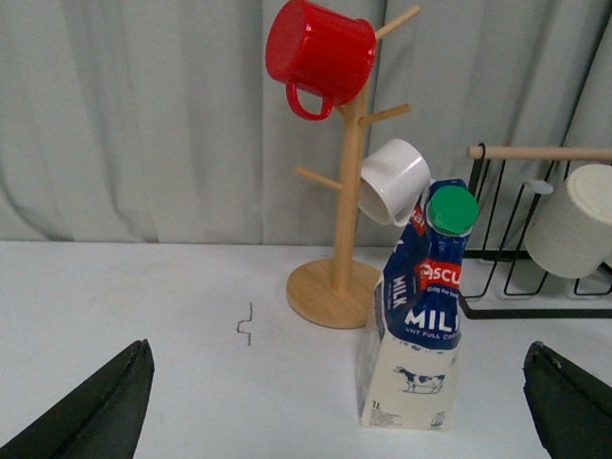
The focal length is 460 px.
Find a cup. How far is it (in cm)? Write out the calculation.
Pixel: (319, 49)
Opposite edges: (297, 114), (334, 11)
Span in the image = sqrt((334 - 297)^2 + (114 - 11)^2) = 109 px
True span: about 8.4 cm
Depth = focal length * true span / span in the image = 460 * 8.4 / 109 = 35.4 cm
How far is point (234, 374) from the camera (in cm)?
43.6
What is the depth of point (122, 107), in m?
0.511
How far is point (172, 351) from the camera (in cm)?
46.0
